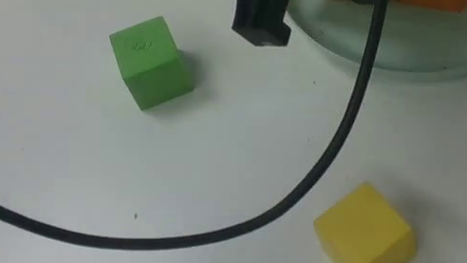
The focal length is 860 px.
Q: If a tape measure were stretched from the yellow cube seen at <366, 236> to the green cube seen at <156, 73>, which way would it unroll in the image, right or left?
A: Left
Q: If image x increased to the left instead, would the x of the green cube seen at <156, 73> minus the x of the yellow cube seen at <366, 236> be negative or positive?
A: Positive
